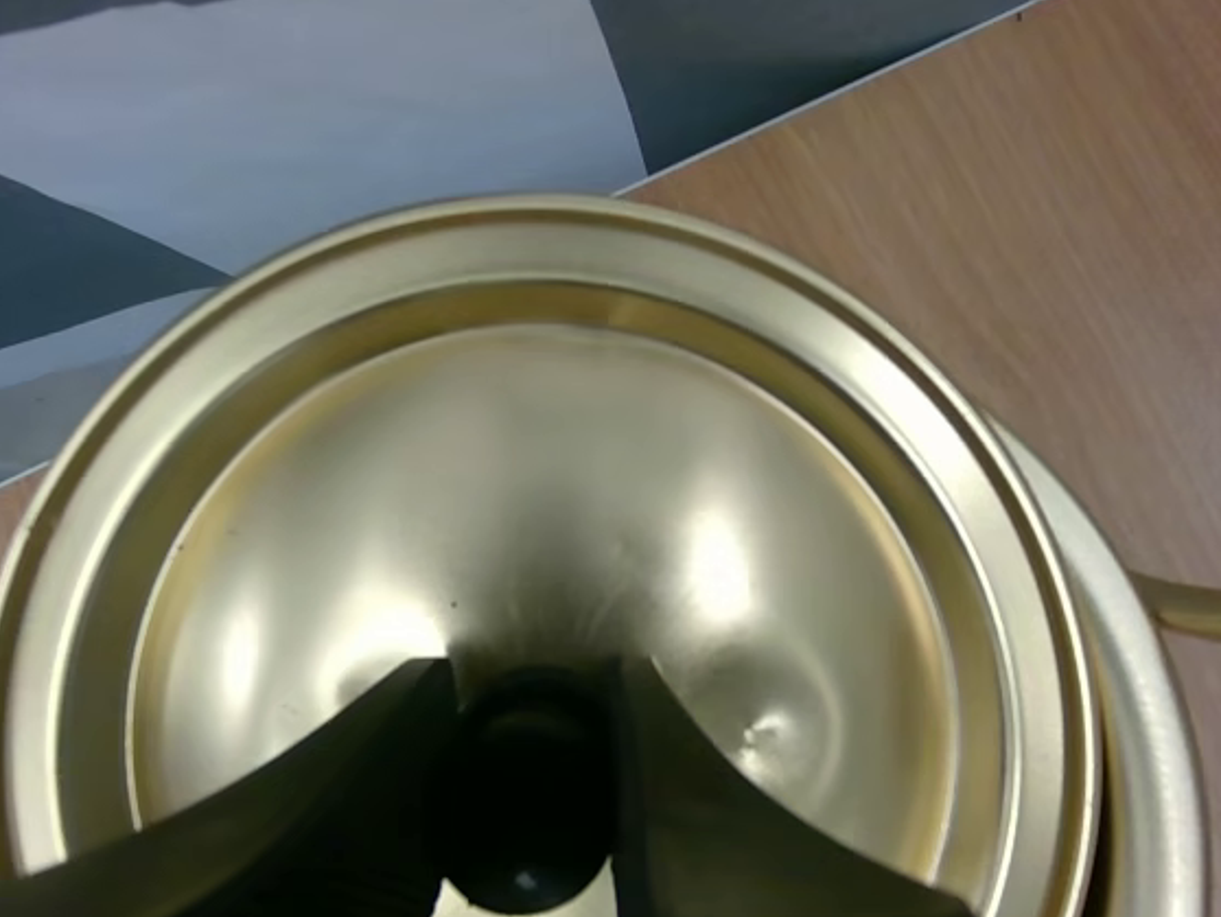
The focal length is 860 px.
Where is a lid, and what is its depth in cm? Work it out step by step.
Pixel: (493, 434)
Edge pixels: (33, 507), (1074, 626)
Size in the image = √((1074 − 33)² + (626 − 507)²) = 1048 px
True size ≈ 16.3 cm
Depth = focal length × true size / size in the image = 860 × 16.3 / 1048 = 13.4 cm
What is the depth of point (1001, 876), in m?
0.127
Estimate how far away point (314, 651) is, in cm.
14.5
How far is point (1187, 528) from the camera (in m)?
0.196
